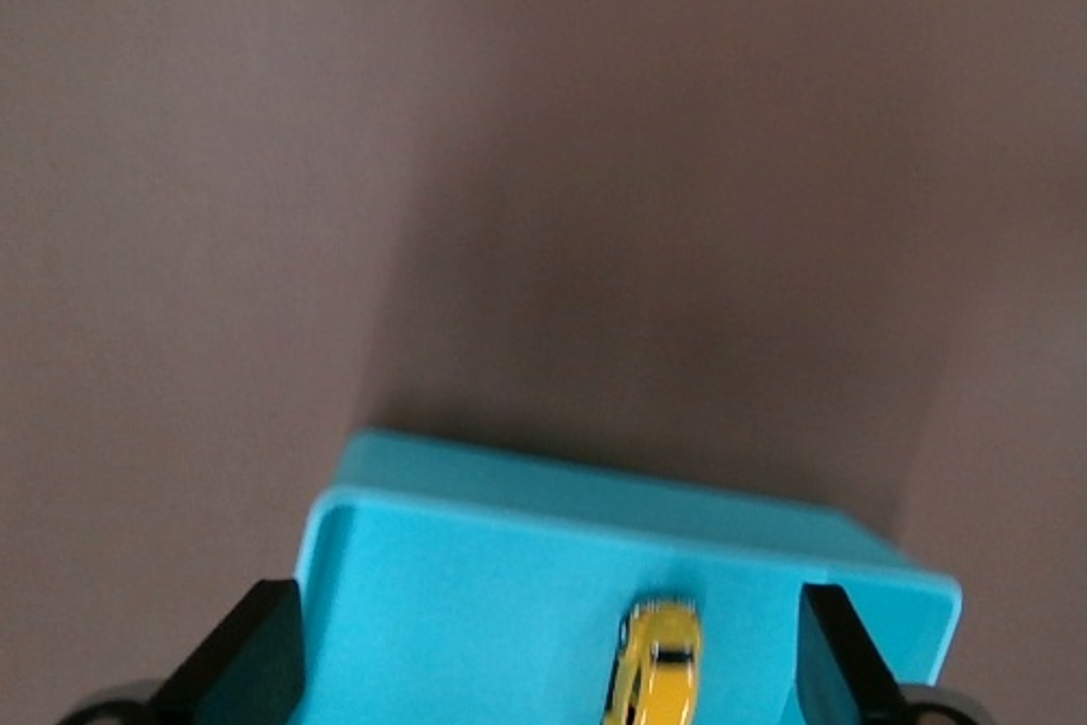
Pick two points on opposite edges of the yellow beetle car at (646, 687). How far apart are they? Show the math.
True span ~ 4.9 cm
Endpoints: (611, 680), (696, 697)
Span in the image = sqrt((696 - 611)**2 + (697 - 680)**2) = 87 px
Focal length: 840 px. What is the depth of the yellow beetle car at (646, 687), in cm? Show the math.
Depth = focal length * true span / span in the image = 840 * 4.9 / 87 = 47.3 cm
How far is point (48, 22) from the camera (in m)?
0.363
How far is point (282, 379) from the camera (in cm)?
41.3
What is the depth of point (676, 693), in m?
0.460
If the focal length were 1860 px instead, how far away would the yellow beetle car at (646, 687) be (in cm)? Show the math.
Depth = focal length * true span / span in the image = 1860 * 4.9 / 87 = 104.8 cm
